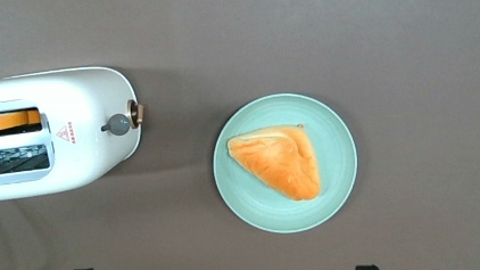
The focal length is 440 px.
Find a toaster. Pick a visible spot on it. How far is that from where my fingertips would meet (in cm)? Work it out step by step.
Where the fingertips would meet: at (229, 263), depth ≈ 15.5 cm
Toaster: at (87, 131), depth ≈ 47.1 cm
Forward = object depth - fingertip depth = 47.1 - 15.5 = 31.6 cm
Right of the fingertips ≈ -17.4 cm
Down from the fingertips ≈ -3.3 cm
Total distance = √(forward² + right² + down²) = √(31.6² + (-17.4)² + (-3.3)²) = 36.2 cm
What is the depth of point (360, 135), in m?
0.63
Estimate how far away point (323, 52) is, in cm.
61.4
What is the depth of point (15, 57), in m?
0.62
